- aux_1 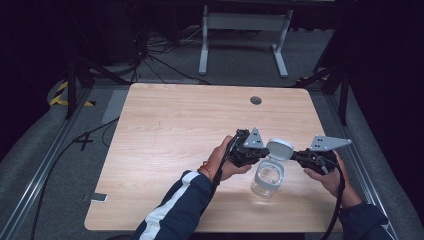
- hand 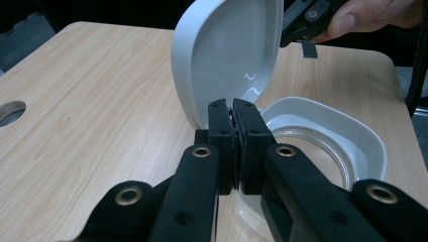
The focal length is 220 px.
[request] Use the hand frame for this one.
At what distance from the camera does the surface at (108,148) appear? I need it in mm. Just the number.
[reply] 257
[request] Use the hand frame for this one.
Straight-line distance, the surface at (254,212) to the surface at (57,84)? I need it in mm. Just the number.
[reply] 344
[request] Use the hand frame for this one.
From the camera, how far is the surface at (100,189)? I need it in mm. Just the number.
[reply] 227
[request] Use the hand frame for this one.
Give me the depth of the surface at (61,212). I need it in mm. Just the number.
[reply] 214
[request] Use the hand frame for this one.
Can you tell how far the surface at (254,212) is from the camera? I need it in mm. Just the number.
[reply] 201
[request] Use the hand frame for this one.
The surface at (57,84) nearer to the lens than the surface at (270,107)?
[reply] no
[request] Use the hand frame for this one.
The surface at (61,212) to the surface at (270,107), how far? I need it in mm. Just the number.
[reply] 223
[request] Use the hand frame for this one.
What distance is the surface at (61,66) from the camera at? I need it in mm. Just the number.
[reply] 370
